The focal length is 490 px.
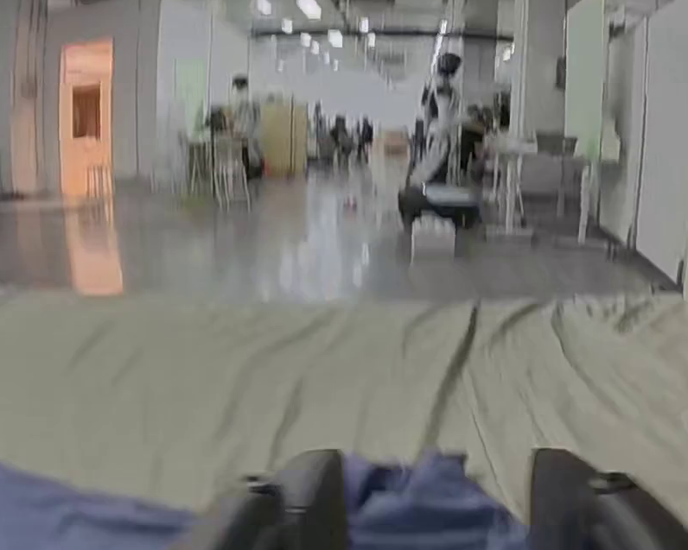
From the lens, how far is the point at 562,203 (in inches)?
187.51

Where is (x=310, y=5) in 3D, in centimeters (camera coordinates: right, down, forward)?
(-67.1, -420.3, 700.8)

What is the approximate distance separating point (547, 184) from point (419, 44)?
10.409 feet

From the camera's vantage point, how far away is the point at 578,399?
63.3cm

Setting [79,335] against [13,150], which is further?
[13,150]

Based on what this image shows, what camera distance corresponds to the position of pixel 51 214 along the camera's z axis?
543.6cm

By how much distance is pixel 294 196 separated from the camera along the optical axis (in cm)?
602.1

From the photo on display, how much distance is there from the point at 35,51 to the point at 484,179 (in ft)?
22.703

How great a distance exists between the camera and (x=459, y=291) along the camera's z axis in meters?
2.681

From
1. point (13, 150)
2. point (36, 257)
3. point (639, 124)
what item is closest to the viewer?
point (639, 124)

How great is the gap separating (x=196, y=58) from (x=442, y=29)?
3.879 metres

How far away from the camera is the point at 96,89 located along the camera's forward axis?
6.559 metres

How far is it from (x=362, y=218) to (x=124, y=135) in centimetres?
417.1

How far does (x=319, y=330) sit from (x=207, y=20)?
779.7cm

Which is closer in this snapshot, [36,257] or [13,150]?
[36,257]

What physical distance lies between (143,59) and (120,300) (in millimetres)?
6616

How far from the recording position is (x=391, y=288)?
2.786 meters

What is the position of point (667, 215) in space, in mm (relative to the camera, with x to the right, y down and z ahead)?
(1955, -354, 2521)

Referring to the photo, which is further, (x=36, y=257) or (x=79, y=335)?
(x=36, y=257)

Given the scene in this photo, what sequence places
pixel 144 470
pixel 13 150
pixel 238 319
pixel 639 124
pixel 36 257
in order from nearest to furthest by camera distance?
1. pixel 144 470
2. pixel 238 319
3. pixel 639 124
4. pixel 36 257
5. pixel 13 150

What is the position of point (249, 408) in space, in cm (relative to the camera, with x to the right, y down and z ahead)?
(-13.4, 18.3, 66.2)

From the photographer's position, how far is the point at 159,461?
545mm

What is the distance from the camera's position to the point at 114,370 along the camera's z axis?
0.762 meters
